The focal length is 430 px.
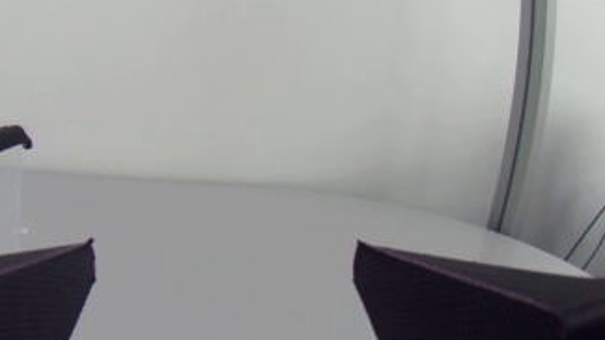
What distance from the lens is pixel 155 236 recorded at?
541 mm

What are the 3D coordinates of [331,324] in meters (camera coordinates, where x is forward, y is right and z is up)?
(0.407, 0.033, -0.154)

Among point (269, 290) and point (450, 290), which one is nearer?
point (450, 290)

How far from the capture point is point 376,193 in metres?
0.888

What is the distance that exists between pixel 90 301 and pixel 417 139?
2.314ft

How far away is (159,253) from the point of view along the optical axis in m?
0.497

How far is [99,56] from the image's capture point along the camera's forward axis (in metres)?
0.688

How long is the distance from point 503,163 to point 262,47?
48.9 centimetres

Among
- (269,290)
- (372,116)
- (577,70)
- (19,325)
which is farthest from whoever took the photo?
(577,70)

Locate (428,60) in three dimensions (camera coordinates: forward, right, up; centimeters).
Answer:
(83.7, 26.7, 22.0)

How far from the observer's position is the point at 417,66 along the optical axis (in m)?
0.834

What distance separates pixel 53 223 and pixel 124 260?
151mm

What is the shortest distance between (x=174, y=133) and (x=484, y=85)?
2.206 ft

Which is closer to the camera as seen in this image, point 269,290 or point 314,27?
point 269,290

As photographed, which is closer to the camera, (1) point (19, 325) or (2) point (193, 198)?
(1) point (19, 325)

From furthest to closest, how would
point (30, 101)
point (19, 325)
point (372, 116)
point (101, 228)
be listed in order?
point (372, 116), point (30, 101), point (101, 228), point (19, 325)

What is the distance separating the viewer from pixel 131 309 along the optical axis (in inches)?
14.79

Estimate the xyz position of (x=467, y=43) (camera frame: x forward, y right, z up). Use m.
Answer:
(0.848, 0.367, 0.264)

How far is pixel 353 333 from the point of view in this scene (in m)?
0.394

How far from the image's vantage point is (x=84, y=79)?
0.692 meters

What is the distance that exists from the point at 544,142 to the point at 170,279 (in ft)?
3.110

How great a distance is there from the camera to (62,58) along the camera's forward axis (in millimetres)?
671

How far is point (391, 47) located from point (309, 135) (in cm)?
24.2
